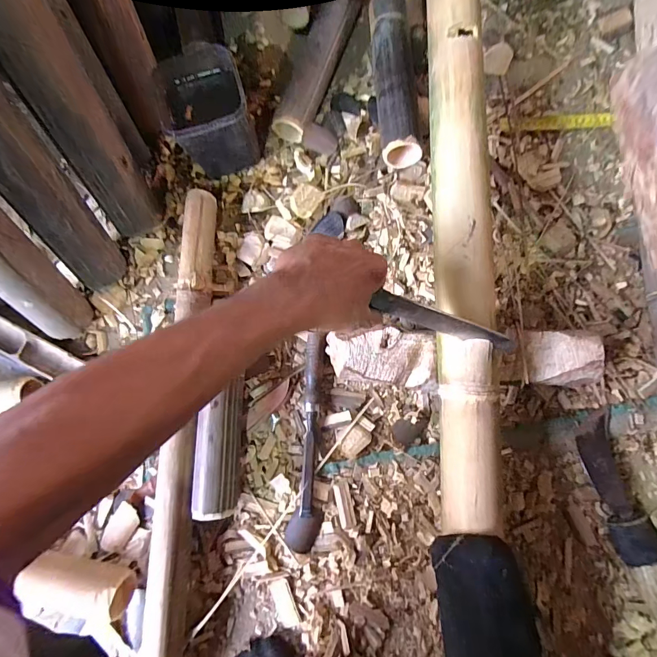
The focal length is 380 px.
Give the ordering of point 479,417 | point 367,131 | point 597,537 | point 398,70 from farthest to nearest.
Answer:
point 367,131, point 398,70, point 597,537, point 479,417

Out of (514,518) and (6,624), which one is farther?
(514,518)

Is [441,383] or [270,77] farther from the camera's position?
[270,77]

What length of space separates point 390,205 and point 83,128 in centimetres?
39.3

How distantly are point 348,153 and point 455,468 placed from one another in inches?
18.53

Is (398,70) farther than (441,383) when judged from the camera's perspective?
Yes

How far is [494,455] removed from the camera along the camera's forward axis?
0.417m

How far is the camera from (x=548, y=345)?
1.543ft

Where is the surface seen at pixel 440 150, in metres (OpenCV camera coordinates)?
(0.136, -0.216, 0.461)

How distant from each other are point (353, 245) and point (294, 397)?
25.9cm

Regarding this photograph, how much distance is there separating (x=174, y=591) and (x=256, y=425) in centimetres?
21.2

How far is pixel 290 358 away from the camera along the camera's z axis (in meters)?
0.544

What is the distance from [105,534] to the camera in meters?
0.512

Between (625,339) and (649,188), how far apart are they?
35.3cm

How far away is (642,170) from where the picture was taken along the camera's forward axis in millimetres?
235

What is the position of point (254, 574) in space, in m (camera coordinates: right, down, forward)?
(-0.096, 0.320, 0.493)

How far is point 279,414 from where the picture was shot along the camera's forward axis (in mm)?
528

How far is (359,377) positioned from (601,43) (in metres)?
0.626

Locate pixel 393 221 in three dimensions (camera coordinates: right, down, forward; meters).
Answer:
(0.094, -0.155, 0.549)

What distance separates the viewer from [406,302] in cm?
38.9

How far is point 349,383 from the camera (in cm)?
53.3

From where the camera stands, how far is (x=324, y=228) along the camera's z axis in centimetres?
55.7

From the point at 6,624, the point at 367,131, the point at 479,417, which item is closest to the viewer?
the point at 6,624
